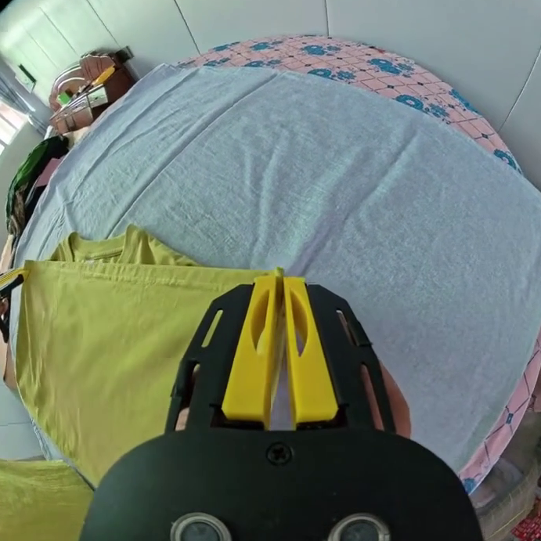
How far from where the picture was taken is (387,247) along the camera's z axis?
0.240 meters

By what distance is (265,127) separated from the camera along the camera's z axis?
13.80 inches

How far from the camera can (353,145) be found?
0.297 meters

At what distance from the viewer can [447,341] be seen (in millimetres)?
191

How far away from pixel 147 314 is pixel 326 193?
0.301 m

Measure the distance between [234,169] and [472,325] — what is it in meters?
0.401

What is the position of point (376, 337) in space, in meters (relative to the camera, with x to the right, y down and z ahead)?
(0.116, 0.072, 0.214)

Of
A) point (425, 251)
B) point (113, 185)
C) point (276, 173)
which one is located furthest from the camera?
point (113, 185)

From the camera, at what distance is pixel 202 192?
13.00 inches

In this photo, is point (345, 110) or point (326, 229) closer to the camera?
point (326, 229)

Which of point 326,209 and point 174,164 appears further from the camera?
point 174,164

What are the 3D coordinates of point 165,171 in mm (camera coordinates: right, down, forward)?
(-202, -192, 374)

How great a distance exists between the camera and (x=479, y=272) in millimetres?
201

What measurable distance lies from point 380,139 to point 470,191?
165mm

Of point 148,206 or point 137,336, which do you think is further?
point 148,206

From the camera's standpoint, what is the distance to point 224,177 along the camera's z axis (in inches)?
13.01

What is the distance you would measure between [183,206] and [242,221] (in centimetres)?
11.3

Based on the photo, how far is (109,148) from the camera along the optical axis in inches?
19.58

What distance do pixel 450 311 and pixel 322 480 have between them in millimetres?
259

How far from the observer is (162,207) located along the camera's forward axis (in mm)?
343

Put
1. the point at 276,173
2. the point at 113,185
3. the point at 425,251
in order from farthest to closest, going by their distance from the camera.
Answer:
the point at 113,185, the point at 276,173, the point at 425,251

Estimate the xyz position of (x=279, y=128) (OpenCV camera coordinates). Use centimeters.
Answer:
(1.1, -24.9, 34.2)

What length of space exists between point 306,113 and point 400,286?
0.342 m
